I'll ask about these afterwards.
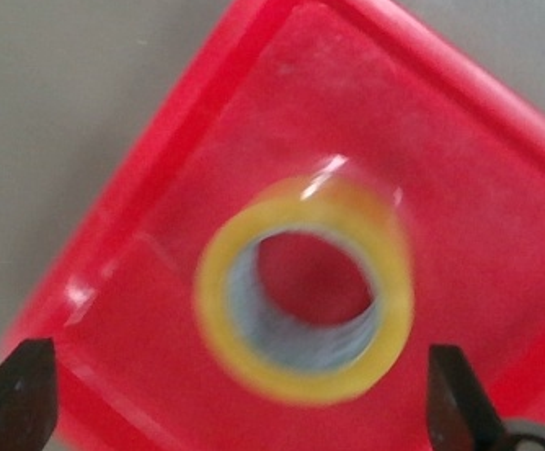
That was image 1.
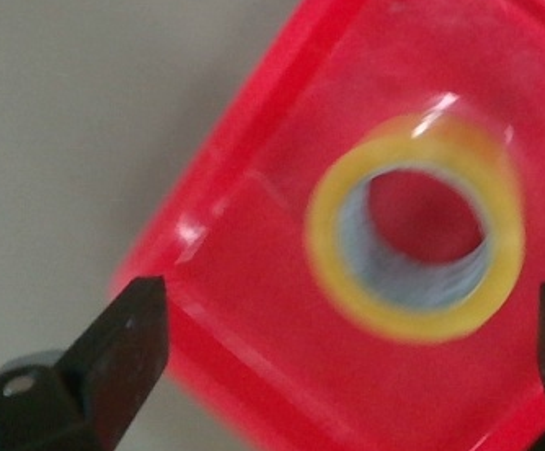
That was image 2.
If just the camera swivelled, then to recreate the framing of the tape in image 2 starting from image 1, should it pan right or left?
Left.

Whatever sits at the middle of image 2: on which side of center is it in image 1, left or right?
Left.

